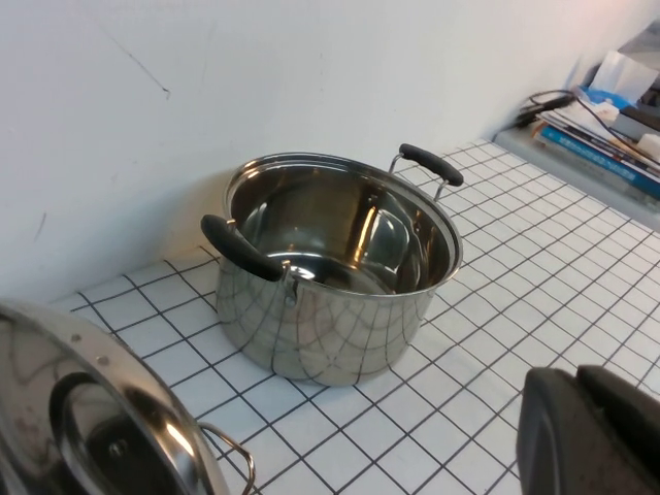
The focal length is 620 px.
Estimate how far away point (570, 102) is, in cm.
124.5
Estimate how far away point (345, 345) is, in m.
0.518
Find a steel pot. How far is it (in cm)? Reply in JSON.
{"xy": [337, 252], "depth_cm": 69.0}
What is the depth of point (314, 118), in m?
0.719
